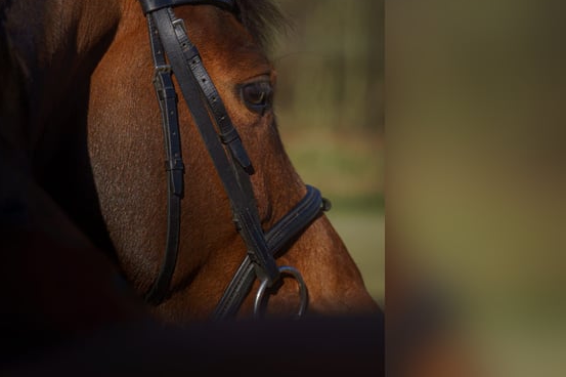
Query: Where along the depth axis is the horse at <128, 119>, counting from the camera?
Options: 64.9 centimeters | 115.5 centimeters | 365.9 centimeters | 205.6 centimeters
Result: 115.5 centimeters
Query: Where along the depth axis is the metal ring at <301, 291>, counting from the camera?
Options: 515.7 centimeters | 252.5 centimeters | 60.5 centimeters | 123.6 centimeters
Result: 123.6 centimeters
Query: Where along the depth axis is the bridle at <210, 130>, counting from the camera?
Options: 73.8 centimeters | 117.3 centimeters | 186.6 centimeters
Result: 117.3 centimeters
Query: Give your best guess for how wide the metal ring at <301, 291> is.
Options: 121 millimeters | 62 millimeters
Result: 62 millimeters
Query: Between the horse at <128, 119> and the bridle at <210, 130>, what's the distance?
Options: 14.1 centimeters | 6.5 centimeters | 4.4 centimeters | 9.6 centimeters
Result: 9.6 centimeters
